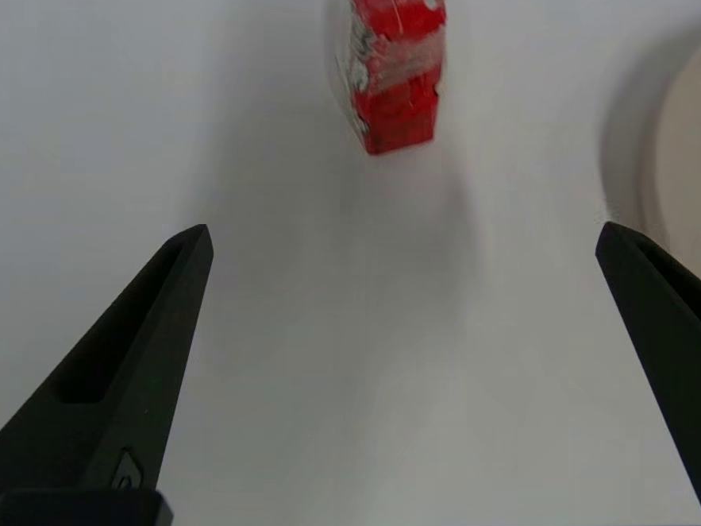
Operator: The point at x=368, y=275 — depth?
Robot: 23.6 centimeters
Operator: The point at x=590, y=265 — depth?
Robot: 23.4 centimeters
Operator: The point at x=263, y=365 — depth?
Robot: 22.5 centimeters
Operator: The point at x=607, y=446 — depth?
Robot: 20.9 centimeters
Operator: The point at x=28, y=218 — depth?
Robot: 25.1 centimeters
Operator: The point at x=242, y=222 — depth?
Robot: 24.6 centimeters
